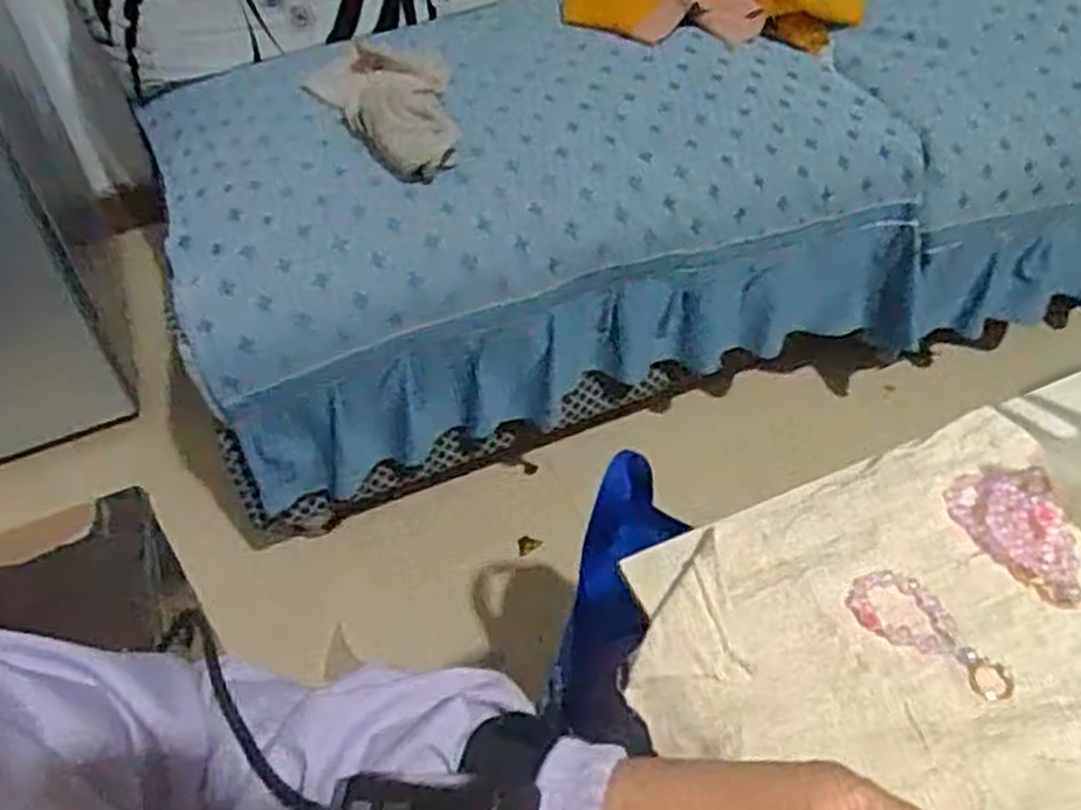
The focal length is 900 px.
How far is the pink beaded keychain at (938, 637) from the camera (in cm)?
51.1
